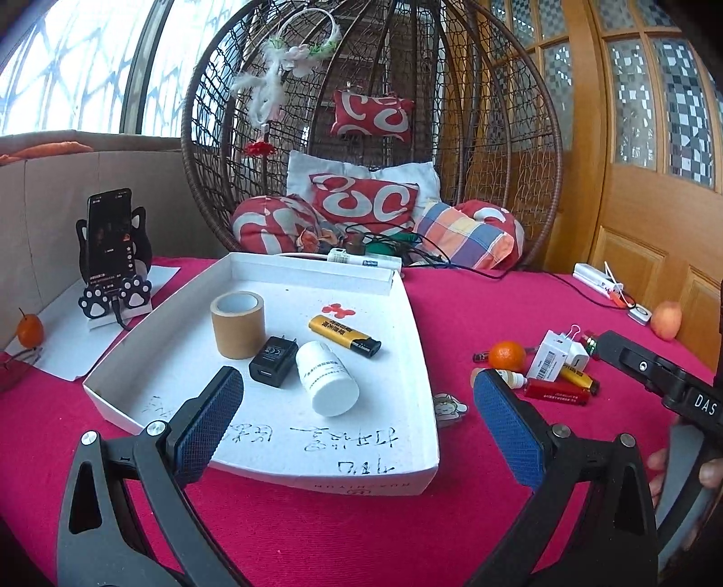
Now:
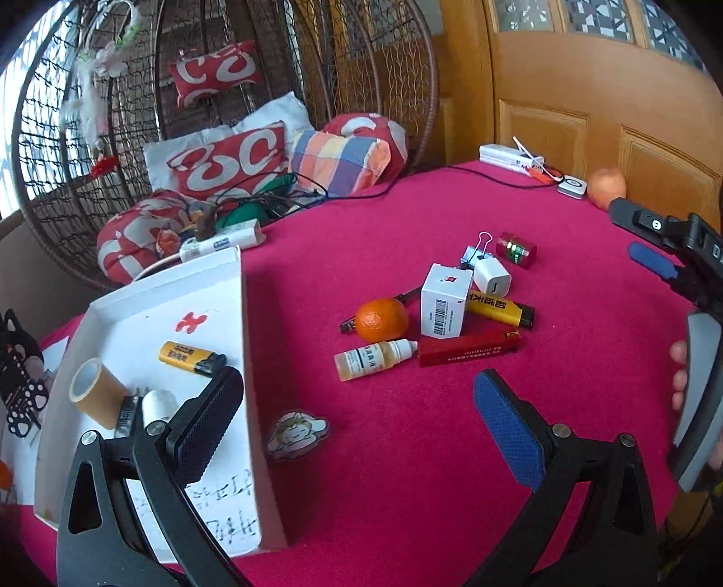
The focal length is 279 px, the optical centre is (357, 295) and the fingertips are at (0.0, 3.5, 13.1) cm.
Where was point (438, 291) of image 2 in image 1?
[552, 345]
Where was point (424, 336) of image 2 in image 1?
[530, 377]
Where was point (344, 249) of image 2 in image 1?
[472, 307]
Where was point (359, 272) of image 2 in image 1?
[484, 326]
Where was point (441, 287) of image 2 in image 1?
[554, 344]
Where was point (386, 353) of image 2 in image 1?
[509, 378]
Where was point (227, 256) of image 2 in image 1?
[379, 274]
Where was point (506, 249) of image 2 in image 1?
[586, 343]
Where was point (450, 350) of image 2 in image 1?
[548, 388]
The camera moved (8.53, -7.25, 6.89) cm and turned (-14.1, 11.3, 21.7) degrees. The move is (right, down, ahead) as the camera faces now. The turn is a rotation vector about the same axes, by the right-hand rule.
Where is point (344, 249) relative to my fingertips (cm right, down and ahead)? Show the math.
In image 1: (472, 307)
Lens distortion: too large to triangulate
Estimated depth ≈ 33.6 cm
Right of the camera = (x - centre x) × depth / focal length = (344 - 357) × 33.6 / 279 = -1.6 cm
Down from the camera = (y - centre y) × depth / focal length = (249 - 295) × 33.6 / 279 = -5.5 cm
From the fingertips = (right, down, depth) - fingertips = (-1.6, -5.5, 33.6) - (0.0, 3.5, 13.1) = (-1.6, -9.0, 20.5) cm
Between the fingers? no
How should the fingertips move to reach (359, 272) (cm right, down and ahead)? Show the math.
In image 1: (484, 326)
Lens distortion: too large to triangulate
Estimated depth ≈ 29.7 cm
Right of the camera = (x - centre x) × depth / focal length = (359 - 357) × 29.7 / 279 = 0.2 cm
Down from the camera = (y - centre y) × depth / focal length = (272 - 295) × 29.7 / 279 = -2.4 cm
From the fingertips = (right, down, depth) - fingertips = (0.2, -2.4, 29.7) - (0.0, 3.5, 13.1) = (0.2, -5.9, 16.6) cm
Between the fingers? no
